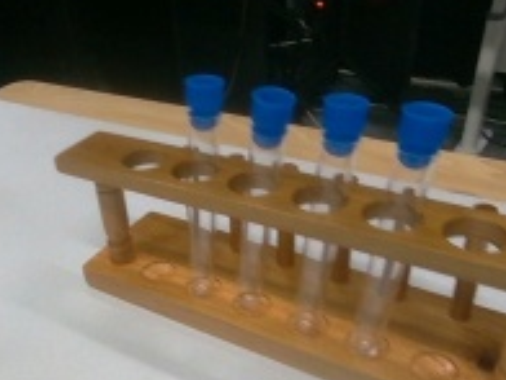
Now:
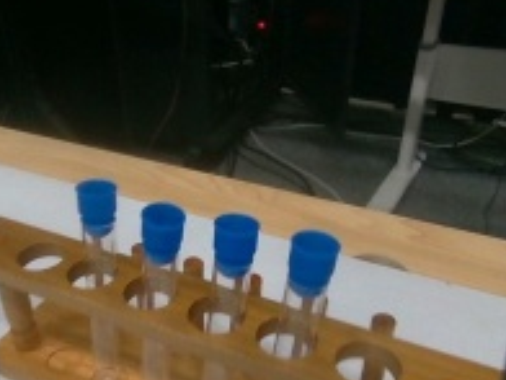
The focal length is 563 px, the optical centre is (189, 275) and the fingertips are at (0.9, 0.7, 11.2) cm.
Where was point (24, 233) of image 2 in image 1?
[125, 143]
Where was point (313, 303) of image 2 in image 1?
[416, 186]
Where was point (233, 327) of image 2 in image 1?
[337, 210]
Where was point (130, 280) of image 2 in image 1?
[233, 174]
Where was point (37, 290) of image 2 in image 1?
[143, 188]
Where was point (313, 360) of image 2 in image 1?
[420, 231]
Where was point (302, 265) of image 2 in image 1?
[413, 131]
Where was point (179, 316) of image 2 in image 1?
[285, 200]
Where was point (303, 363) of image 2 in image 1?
[410, 233]
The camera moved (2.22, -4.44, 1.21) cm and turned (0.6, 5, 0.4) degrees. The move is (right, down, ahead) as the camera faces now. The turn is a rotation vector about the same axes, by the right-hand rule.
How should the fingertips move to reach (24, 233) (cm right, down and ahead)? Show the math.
Match in image 1: (125, 143)
Lens distortion: small
Without the rotation = (125, 143) rotated by (-0.6, -5, -0.4) degrees = (74, 148)
Parallax in y = 148 − 233 = -85 px
Pixels from centre = 148 − 275 = -127 px
Depth = (focal length × move down − pixels from centre × move ahead) ÷ parallax = (563 × (-4.44) − (-127) × 1.21) ÷ (-85) = (-2499.72 − (-153.67)) ÷ (-85) = -2346.05 ÷ (-85) = 27.6 cm
Right of the camera = (x − centre x) × depth ÷ focal length = (24 − 189) × 27.6 ÷ 563 = -8.1 cm
Down from the camera = (y − centre y) × depth ÷ focal length = (233 − 275) × 27.6 ÷ 563 = -2.1 cm
From the fingertips = (right, down, depth) − fingertips = (-8.1, -2.1, 27.6) − (0.9, 0.7, 11.2) = (-9.0, -2.8, 16.4) cm
Is that point where the fingertips would close? no
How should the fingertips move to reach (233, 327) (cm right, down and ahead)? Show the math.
Match in image 1: (337, 210)
Lens distortion: small
Without the rotation = (337, 210) rotated by (-0.6, -5, -0.4) degrees = (285, 216)
Parallax in y = 216 − 327 = -111 px
Pixels from centre = 216 − 275 = -59 px
Depth = (focal length × move down − pixels from centre × move ahead) ÷ parallax = (563 × (-4.44) − (-59) × 1.21) ÷ (-111) = (-2499.72 − (-71.39)) ÷ (-111) = -2428.33 ÷ (-111) = 21.9 cm
Right of the camera = (x − centre x) × depth ÷ focal length = (233 − 189) × 21.9 ÷ 563 = 1.7 cm
Down from the camera = (y − centre y) × depth ÷ focal length = (327 − 275) × 21.9 ÷ 563 = 2.0 cm
From the fingertips = (right, down, depth) − fingertips = (1.7, 2.0, 21.9) − (0.9, 0.7, 11.2) = (0.8, 1.3, 10.7) cm
Is that point where the fingertips would close? no
